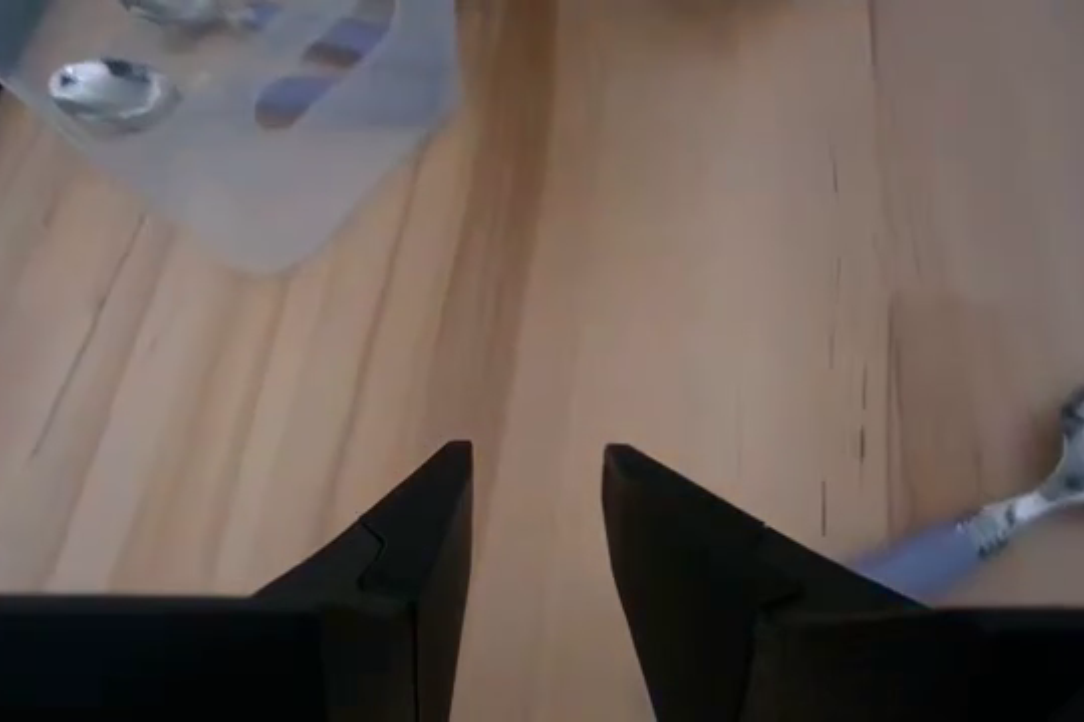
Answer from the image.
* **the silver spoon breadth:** 31 mm
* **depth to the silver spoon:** 277 mm
